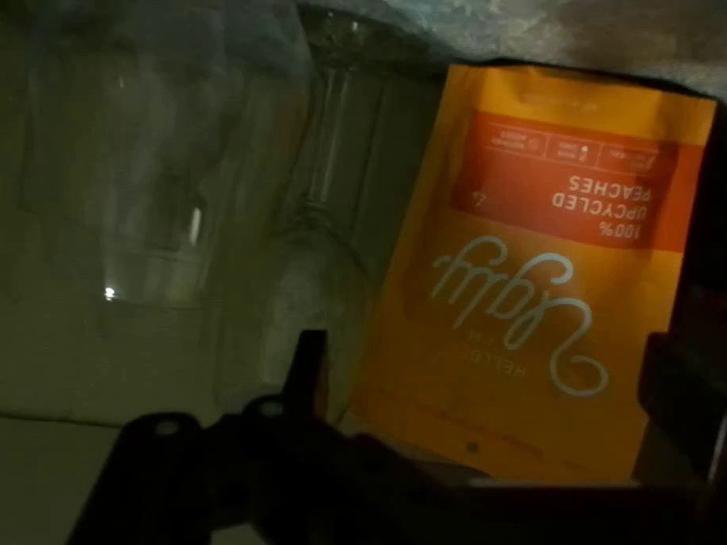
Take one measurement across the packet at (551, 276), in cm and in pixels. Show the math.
Physical size: about 12.5 cm
Opposite edges: (398, 240), (673, 306)
Apparent size = sqrt((673 - 398)^2 + (306 - 240)^2) = 283 px
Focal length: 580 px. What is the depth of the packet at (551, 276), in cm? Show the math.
Distance = focal length * physical size / apparent size = 580 * 12.5 / 283 = 25.6 cm
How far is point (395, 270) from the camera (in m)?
0.293
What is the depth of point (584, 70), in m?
0.229
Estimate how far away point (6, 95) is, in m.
0.310
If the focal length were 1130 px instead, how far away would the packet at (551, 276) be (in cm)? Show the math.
Distance = focal length * physical size / apparent size = 1130 * 12.5 / 283 = 49.9 cm
